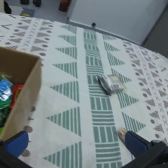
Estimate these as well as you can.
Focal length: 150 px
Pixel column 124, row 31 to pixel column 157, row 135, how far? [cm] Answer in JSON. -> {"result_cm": 148.8}
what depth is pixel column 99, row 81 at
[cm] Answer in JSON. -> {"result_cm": 40.9}
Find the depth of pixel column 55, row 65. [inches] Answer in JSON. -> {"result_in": 15.9}
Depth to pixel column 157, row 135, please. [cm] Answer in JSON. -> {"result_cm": 35.0}
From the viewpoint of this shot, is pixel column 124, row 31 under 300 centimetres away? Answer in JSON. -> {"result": true}
